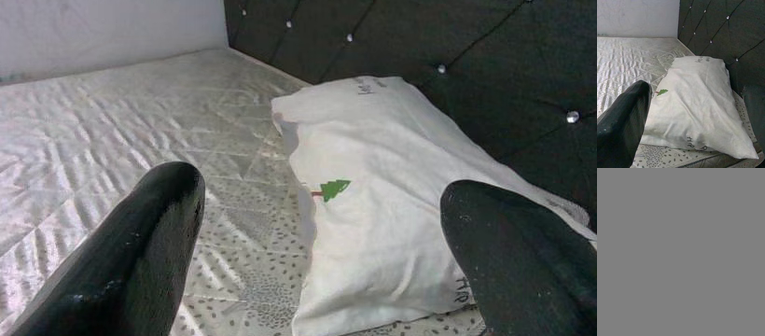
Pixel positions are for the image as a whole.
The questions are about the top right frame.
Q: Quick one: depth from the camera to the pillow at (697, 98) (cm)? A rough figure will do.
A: 47 centimeters
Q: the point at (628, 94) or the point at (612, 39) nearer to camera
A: The point at (628, 94)
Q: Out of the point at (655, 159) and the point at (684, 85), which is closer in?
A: The point at (655, 159)
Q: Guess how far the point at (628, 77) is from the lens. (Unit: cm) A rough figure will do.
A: 82 centimeters
